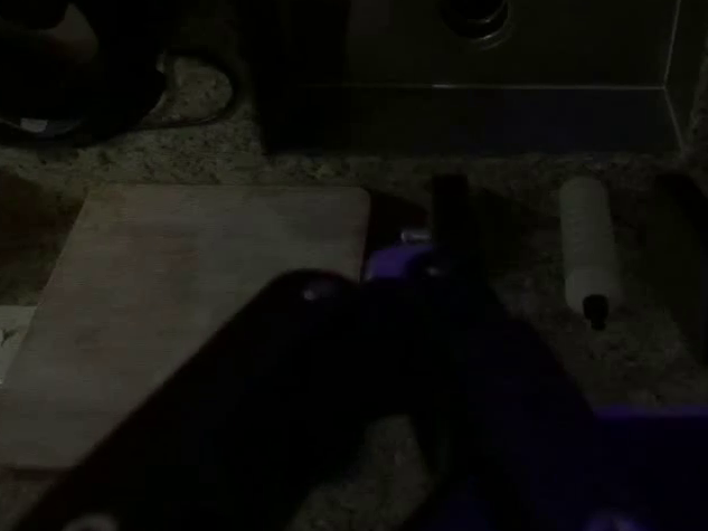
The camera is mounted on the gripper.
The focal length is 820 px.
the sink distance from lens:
42.8 inches.
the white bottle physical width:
2.5 inches.
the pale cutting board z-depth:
39.2 inches.
